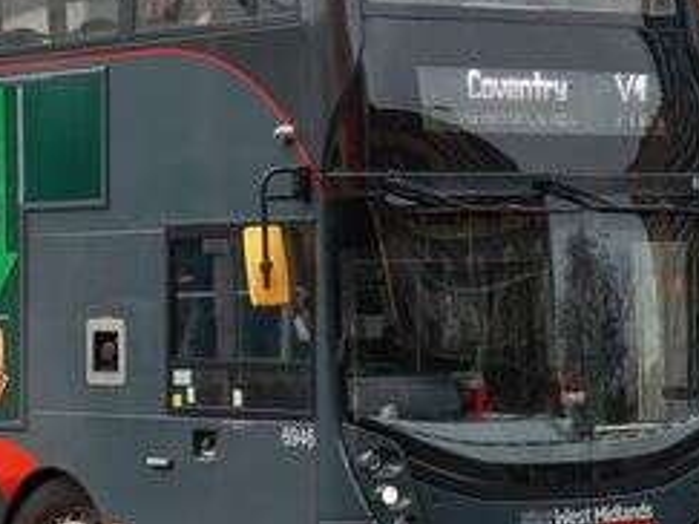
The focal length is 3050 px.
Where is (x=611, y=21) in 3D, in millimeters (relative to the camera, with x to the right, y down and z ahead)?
(1195, -1097, 13953)

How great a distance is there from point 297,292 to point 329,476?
813 mm

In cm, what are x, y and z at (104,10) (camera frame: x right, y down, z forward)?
(-116, -120, 1443)

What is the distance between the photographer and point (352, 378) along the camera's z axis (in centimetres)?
1314

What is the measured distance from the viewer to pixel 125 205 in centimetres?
1435

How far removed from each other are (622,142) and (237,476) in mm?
2320

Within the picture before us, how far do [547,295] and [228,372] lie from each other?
1476mm

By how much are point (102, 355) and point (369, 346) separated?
1.84m

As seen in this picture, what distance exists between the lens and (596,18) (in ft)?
45.6

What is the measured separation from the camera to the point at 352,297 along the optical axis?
13.1 m

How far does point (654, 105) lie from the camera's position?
46.2ft

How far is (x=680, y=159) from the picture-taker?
14.2 meters

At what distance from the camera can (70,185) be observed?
1468 cm

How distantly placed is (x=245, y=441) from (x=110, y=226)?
1.45 meters

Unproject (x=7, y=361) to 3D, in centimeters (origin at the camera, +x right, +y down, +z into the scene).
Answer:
(-170, 49, 1509)

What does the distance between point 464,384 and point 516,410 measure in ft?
0.94

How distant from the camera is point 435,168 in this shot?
43.8ft

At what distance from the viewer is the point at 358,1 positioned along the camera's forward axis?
1314 centimetres
